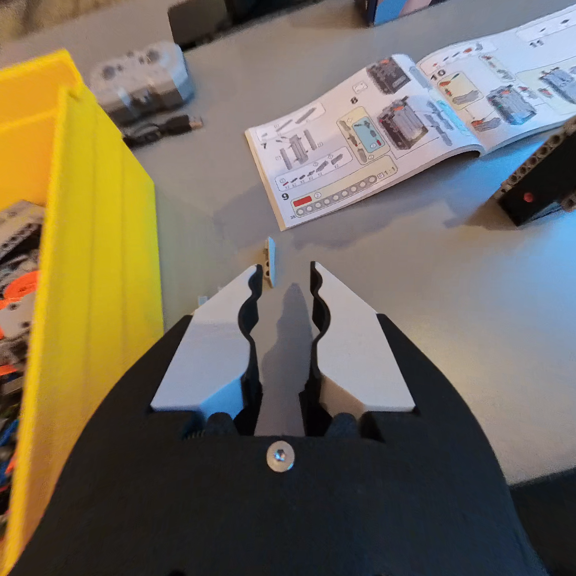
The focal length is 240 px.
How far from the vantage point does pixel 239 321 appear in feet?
0.301

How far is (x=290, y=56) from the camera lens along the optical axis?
10.89 inches

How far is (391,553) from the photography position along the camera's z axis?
39 millimetres

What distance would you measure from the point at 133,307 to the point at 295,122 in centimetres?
22.5

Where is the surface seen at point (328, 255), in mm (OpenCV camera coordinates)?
(33, -27, 198)

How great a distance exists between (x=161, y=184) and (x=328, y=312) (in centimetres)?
23.8

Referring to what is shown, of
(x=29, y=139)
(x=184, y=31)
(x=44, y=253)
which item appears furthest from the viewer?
(x=184, y=31)

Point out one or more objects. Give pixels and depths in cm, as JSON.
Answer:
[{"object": "open instruction booklet", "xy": [358, 141], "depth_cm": 21.6}, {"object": "small light grey beam", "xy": [269, 262], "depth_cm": 18.9}, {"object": "yellow bin", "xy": [94, 217], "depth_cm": 14.1}]

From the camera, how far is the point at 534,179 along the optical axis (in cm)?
16.0

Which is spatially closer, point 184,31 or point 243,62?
point 243,62

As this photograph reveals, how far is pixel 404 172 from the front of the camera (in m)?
0.195

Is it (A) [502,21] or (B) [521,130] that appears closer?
(B) [521,130]

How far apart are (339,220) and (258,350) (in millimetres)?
127

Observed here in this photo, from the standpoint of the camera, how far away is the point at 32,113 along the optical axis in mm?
174

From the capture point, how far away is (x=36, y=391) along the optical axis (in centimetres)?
8.7

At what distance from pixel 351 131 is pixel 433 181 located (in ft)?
0.279

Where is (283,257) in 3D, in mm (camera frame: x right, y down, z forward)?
(-3, -26, 202)

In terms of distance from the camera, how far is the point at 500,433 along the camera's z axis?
147mm
